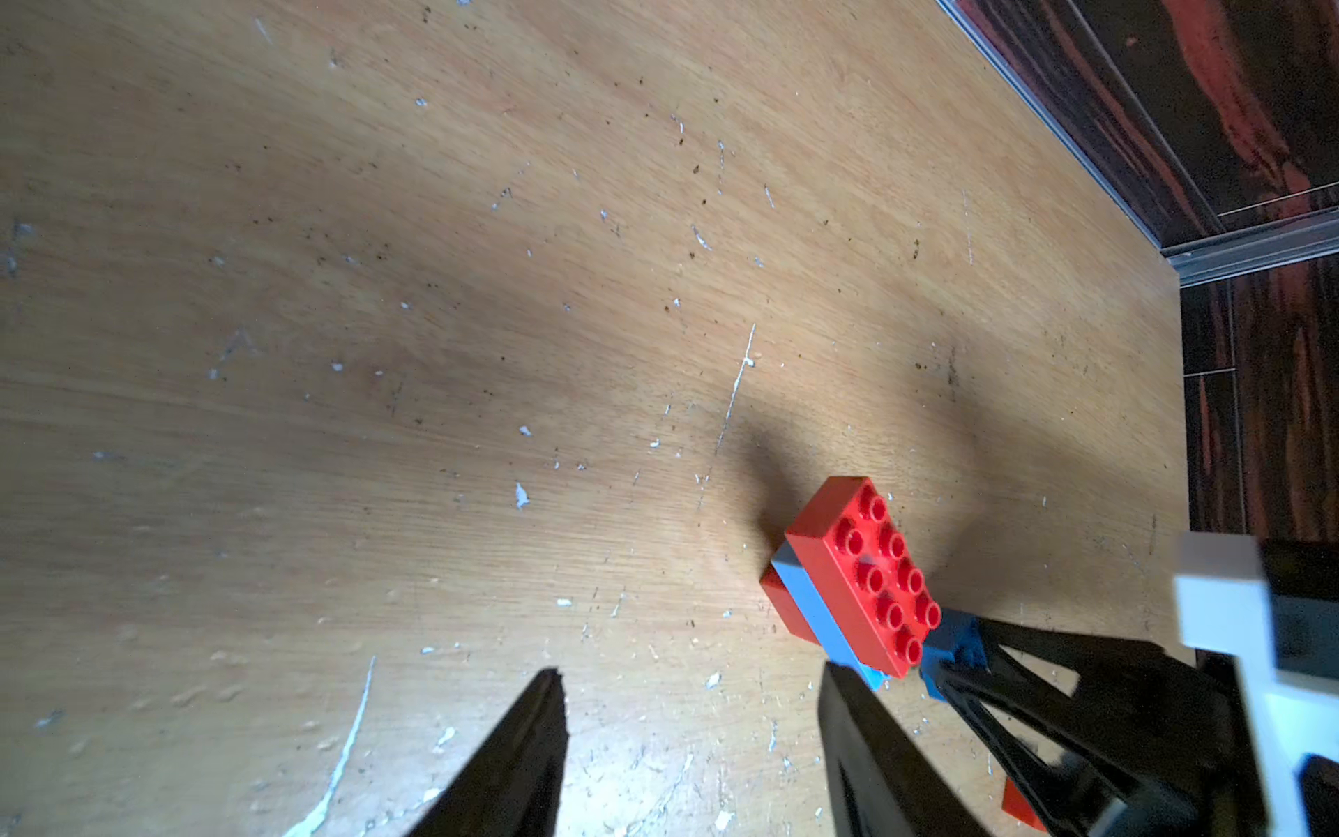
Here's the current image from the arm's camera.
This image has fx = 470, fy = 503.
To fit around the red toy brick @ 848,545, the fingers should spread 3 cm.
